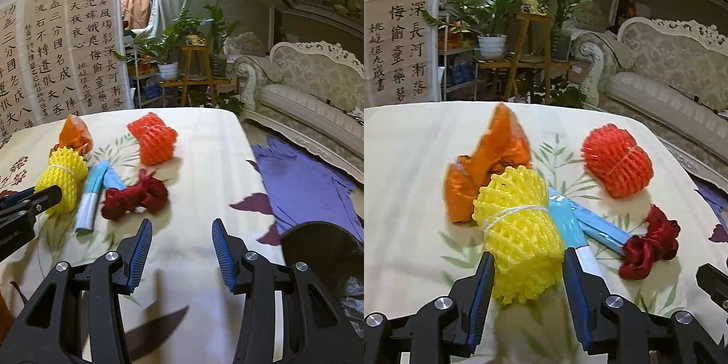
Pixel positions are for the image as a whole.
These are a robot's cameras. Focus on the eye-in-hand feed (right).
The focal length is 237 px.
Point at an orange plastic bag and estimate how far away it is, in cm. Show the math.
Location: (494, 161)
Endpoints: (448, 218), (520, 125)
Size in pixels = √((520 − 448)² + (218 − 125)²) = 118 px
Actual size ≈ 9.0 cm
Depth = focal length × actual size / size in pixels = 237 × 9.0 / 118 = 18.1 cm
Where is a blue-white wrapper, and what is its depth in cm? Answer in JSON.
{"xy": [575, 226], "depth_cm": 17.3}
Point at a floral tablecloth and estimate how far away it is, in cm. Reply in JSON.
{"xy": [371, 172], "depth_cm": 19.9}
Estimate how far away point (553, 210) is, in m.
0.187
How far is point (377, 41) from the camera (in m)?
0.625
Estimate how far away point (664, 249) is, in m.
0.149
